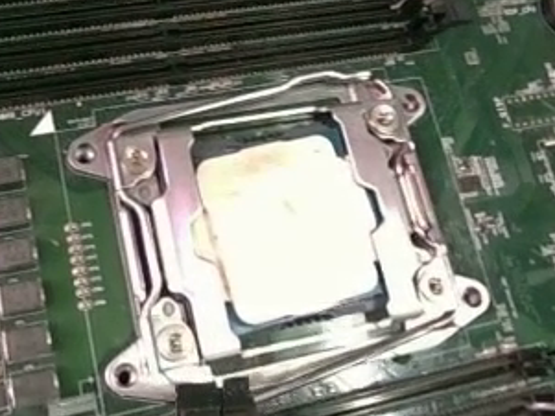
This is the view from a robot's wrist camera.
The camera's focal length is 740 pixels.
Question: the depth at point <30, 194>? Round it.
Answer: 18 centimetres

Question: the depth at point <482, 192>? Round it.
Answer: 22 centimetres

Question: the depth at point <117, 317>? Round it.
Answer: 18 centimetres

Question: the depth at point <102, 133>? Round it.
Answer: 19 centimetres

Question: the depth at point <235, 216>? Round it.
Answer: 18 centimetres

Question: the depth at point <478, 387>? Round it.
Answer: 20 centimetres

